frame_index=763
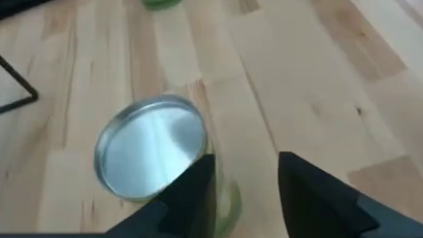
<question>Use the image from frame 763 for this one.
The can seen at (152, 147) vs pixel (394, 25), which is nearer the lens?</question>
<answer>can seen at (152, 147)</answer>
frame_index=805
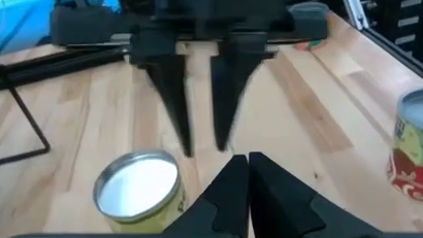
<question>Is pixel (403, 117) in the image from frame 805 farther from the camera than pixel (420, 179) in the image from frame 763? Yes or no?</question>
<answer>Yes.</answer>
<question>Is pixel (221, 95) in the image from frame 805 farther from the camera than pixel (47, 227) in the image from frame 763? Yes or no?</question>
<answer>No.</answer>
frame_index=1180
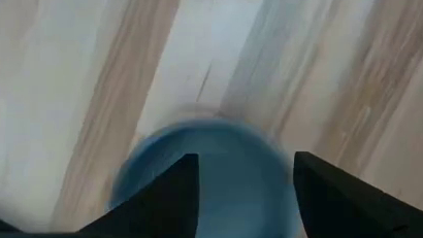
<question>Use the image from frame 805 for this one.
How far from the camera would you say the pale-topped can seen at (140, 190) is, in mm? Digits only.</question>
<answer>251</answer>
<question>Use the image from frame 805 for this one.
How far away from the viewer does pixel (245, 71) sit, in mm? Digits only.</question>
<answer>227</answer>
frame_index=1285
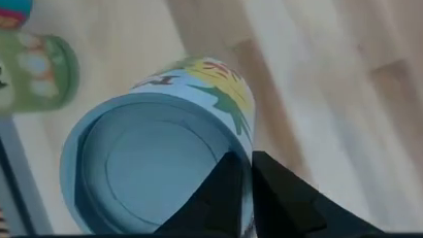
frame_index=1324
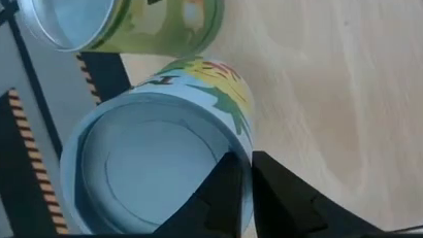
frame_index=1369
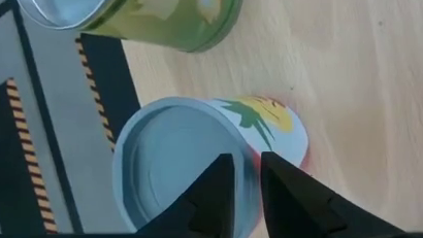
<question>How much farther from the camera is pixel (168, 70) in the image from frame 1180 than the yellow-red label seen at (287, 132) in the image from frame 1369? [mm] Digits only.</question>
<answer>43</answer>
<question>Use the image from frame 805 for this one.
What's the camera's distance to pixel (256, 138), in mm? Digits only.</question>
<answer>417</answer>
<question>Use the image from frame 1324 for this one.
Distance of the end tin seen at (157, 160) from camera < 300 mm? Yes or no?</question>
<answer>Yes.</answer>
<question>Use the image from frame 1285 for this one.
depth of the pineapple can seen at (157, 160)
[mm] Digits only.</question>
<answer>117</answer>
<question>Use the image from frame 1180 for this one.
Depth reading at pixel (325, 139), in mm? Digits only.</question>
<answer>186</answer>
